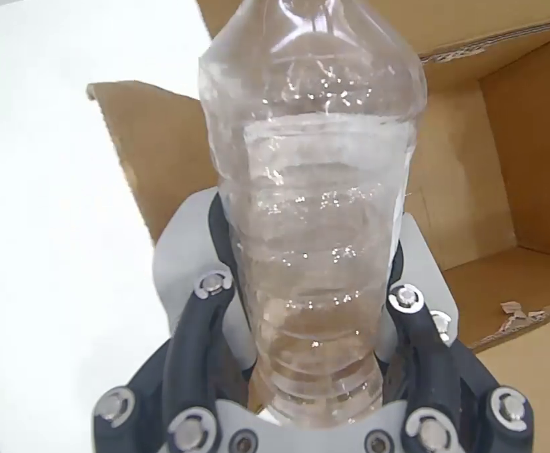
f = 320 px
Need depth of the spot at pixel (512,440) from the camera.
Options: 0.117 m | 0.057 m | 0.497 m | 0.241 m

0.057 m

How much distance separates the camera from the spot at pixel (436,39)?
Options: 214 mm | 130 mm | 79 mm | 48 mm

214 mm

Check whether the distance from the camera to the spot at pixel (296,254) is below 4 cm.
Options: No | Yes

No

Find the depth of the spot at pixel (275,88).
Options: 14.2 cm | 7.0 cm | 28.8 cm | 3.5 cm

7.0 cm

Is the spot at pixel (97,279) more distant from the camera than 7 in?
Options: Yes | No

Yes

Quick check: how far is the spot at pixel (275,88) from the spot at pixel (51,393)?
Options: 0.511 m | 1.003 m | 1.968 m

0.511 m

